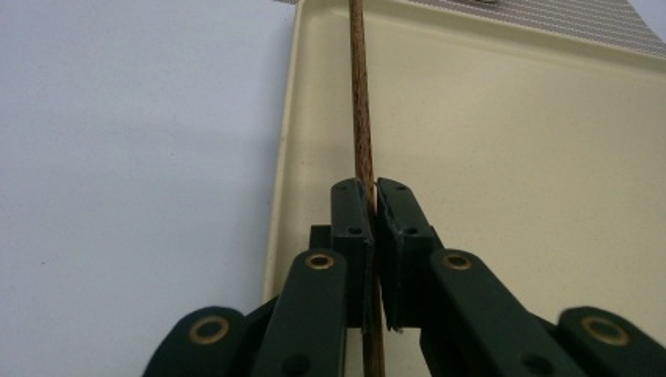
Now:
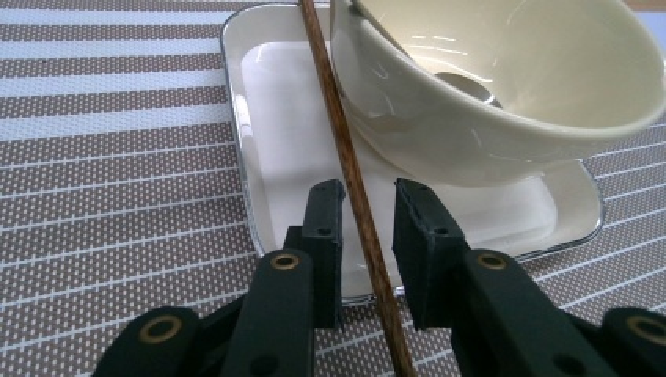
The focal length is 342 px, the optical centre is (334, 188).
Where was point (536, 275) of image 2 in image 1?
[471, 6]
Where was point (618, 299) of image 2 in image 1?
[515, 27]
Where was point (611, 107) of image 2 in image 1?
out of view
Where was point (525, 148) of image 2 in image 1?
out of view
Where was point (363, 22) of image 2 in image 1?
out of view
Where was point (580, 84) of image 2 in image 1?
out of view
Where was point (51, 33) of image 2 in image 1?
out of view
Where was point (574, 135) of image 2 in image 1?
out of view
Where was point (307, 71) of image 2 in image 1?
out of view
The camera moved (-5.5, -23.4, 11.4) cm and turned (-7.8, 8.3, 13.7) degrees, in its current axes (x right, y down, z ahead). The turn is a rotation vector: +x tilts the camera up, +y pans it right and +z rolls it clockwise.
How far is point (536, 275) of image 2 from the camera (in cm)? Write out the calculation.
Same point in image 1: (471, 6)
Lens distortion: small
Corrected for the turn = (471, 6) rotated by (7.8, -8.3, -13.7) degrees = (372, -74)
Disparity in y = -74 − 275 = -349 px
Pixels from centre = -74 − 188 = -262 px
Depth = (focal length × move down − pixels from centre × move ahead) / disparity = (342 × (-23.4) − (-262) × 11.4) / (-349) = (-8002.8 − (-2986.8)) / (-349) = -5016 / (-349) = 14.4 cm
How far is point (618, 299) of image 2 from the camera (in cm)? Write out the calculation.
Same point in image 1: (515, 27)
Lens distortion: small
Corrected for the turn = (515, 27) rotated by (7.8, -8.3, -13.7) degrees = (419, -57)
Disparity in y = -57 − 299 = -356 px
Pixels from centre = -57 − 188 = -245 px
Depth = (focal length × move down − pixels from centre × move ahead) / disparity = (342 × (-23.4) − (-245) × 11.4) / (-356) = (-8002.8 − (-2793)) / (-356) = -5209.8 / (-356) = 14.6 cm
